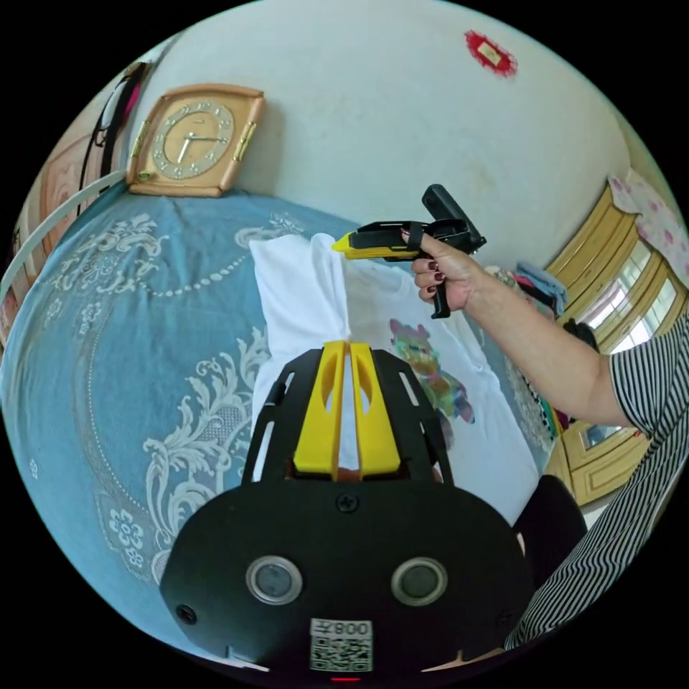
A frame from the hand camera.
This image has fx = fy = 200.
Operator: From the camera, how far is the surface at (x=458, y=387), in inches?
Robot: Depth: 23 in.
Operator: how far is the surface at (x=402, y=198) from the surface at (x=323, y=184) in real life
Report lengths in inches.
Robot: Around 20 in, point to point.
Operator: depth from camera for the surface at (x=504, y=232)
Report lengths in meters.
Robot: About 1.31 m from the camera.
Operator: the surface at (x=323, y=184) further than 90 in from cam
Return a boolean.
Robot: false
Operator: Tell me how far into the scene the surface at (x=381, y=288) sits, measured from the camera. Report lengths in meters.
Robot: I'd say 0.74 m.
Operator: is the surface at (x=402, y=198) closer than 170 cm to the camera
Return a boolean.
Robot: true
